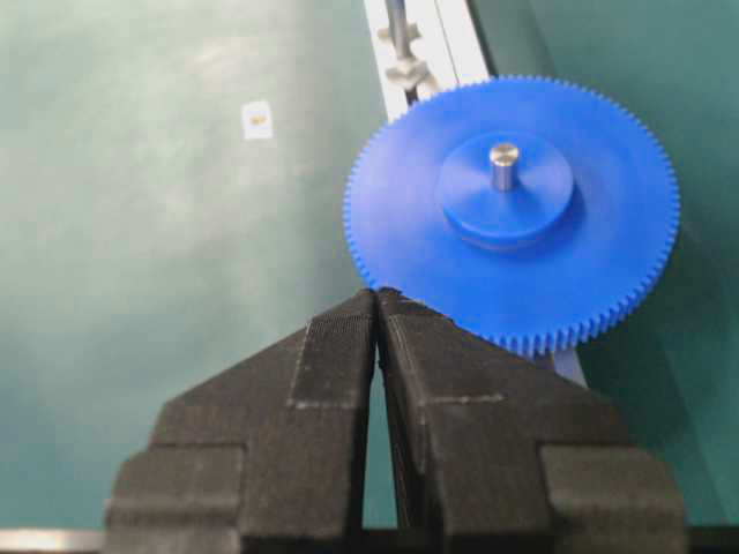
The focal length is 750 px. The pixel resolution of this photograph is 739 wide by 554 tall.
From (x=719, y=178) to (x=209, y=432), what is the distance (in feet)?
1.209

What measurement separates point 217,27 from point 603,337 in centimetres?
33.6

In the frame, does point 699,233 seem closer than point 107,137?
Yes

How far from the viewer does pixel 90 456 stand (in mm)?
365

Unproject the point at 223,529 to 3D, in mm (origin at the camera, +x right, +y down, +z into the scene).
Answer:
(-15, 25, 78)

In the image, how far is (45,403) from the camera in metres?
0.385

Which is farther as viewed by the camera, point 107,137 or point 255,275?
point 107,137

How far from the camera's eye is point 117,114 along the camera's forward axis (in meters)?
0.487

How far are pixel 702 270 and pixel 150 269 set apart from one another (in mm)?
288

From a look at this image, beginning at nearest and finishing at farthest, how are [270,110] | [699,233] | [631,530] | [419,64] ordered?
[631,530] → [699,233] → [419,64] → [270,110]

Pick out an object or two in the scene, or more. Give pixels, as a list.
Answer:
- shaft (502, 163)

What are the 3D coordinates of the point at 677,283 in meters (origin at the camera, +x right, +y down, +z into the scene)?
(0.150, -0.002, 0.361)

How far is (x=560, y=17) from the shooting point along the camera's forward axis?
1.518 ft

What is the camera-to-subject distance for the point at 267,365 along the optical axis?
0.359ft

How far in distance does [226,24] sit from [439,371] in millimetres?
463

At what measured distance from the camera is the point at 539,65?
446mm

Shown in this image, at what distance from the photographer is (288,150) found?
446mm

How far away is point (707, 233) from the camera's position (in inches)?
14.63
